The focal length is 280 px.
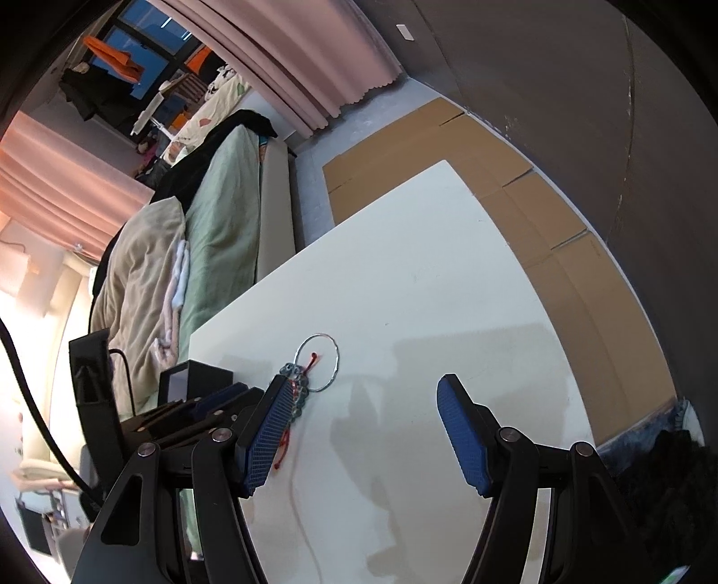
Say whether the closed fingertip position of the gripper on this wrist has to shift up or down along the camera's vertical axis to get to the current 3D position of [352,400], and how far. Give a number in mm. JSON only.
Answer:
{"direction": "down", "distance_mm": 32}

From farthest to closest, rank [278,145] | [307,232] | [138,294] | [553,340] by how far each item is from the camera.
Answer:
[278,145] > [307,232] > [138,294] > [553,340]

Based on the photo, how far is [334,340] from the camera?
22.7 cm

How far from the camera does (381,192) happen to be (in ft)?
3.029

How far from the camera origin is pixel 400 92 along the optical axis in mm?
1150

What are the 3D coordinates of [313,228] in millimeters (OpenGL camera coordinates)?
(-197, 325, -1065)

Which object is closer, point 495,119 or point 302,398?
point 302,398

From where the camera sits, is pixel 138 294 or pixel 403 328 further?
pixel 138 294

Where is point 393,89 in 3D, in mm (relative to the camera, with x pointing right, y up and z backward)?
(176, 1251, -1199)

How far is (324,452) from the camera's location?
195mm

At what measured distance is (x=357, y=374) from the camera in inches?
7.99

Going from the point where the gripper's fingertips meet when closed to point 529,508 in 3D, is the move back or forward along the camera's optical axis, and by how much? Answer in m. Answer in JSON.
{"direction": "back", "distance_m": 0.085}

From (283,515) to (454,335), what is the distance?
0.702 feet

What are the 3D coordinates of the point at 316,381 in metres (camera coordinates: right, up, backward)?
(-0.039, -0.060, -0.223)

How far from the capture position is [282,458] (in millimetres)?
214

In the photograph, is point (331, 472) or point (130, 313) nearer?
point (331, 472)

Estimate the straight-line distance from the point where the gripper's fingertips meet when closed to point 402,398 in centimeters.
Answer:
5.9

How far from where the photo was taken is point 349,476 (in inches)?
6.92

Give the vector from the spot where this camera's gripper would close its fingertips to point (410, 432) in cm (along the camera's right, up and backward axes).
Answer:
(3.0, -4.3, -3.6)

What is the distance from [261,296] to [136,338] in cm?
39.0

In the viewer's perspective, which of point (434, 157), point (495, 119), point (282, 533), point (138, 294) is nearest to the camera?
point (282, 533)

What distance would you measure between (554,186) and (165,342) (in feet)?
3.283

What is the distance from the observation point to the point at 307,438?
20.8 cm

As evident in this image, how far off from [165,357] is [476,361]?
1.616 feet

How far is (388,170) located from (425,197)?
2.777 ft

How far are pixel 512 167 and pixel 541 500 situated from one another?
2.787 feet

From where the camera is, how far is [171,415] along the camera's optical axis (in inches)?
7.04
